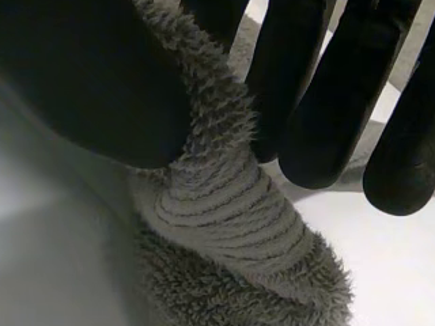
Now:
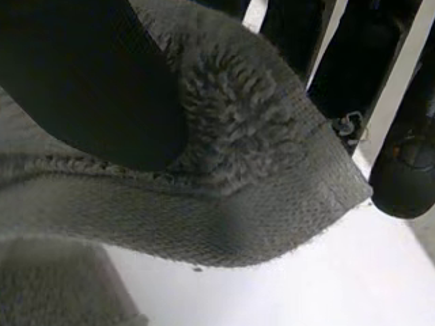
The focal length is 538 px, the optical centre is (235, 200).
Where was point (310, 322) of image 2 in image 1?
out of view
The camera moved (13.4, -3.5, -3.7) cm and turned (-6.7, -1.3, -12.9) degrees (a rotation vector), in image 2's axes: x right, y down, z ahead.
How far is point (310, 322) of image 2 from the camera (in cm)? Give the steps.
Same point in image 1: out of view, so can't triangulate
Depth ~ 42.0 cm
